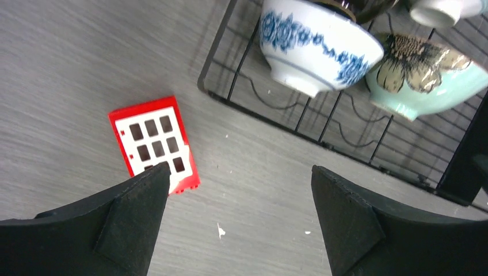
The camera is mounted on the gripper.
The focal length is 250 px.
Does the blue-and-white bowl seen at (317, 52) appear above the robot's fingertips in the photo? Yes.
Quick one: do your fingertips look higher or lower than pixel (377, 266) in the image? The fingertips are higher in the image.
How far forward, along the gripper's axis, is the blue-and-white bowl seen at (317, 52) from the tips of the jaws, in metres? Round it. Looks like 0.09 m.
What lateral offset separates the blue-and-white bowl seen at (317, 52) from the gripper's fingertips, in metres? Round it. 0.06 m right, more or less.
